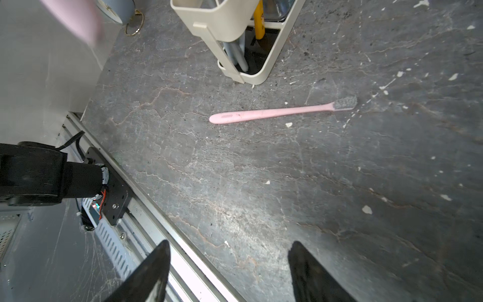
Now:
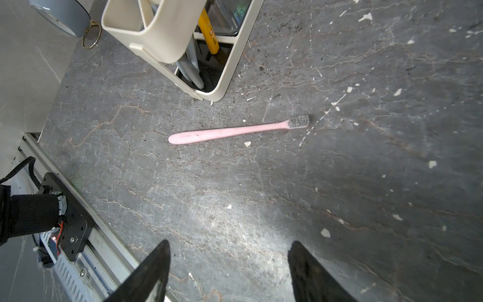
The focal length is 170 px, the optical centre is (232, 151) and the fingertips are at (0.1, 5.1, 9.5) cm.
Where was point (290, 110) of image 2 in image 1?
[335, 93]
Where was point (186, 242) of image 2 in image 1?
[223, 213]
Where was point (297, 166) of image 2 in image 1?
[340, 146]
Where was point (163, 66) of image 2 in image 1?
[219, 45]
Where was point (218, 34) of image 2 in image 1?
[265, 20]
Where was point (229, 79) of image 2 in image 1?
[273, 63]
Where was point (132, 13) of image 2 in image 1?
out of view
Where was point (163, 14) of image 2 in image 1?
out of view
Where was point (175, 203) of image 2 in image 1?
[213, 178]
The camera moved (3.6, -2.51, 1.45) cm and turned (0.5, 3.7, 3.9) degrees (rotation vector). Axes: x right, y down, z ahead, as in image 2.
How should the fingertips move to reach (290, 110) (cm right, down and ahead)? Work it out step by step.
Same point in image 1: (335, 93)
Lens distortion: small
With the camera's turn undone = (335, 93) rotated by (-0.5, -3.7, -3.9) degrees = (316, 90)
Disparity in x = 316 - 290 = 26 px
Pixels from centre = 316 - 232 = 84 px
Depth = (focal length * move right - pixels from centre * move ahead) / disparity = (170 * 3.6 - 84 * 1.45) / 26 = (612 - 121.8) / 26 = 490.2 / 26 = 18.9 cm
Right of the camera ~ 6.5 cm
Down from the camera ~ -4.3 cm
Offset = (right, down, depth) - fingertips = (6.5, -4.3, 18.9) - (0.1, 5.1, 9.5) = (6.4, -9.4, 9.4) cm
Is that point where the fingertips would close? no
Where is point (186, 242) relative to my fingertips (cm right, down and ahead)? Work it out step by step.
Same point in image 1: (223, 213)
Lens distortion: small
With the camera's turn undone = (223, 213) rotated by (-0.5, -3.7, -3.9) degrees = (216, 216)
Disparity in x = 216 - 186 = 30 px
Pixels from centre = 216 - 232 = -16 px
Depth = (focal length * move right - pixels from centre * move ahead) / disparity = (170 * 3.6 - (-16) * 1.45) / 30 = (612 - (-23.2)) / 30 = 635.2 / 30 = 21.2 cm
Right of the camera ~ -5.7 cm
Down from the camera ~ 10.7 cm
Offset = (right, down, depth) - fingertips = (-5.7, 10.7, 21.2) - (0.1, 5.1, 9.5) = (-5.8, 5.6, 11.7) cm
Is that point where the fingertips would close? no
